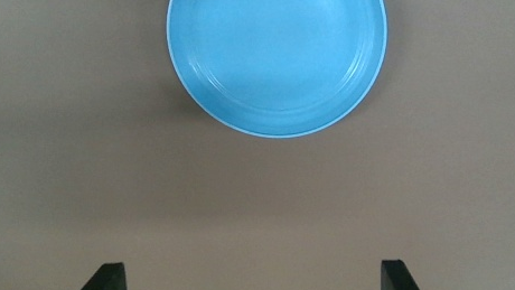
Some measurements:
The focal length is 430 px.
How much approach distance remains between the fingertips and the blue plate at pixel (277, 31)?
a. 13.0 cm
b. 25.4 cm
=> b.
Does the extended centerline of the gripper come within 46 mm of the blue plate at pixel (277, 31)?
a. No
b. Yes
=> a.
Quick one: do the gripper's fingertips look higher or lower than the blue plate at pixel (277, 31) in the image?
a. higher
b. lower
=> b.
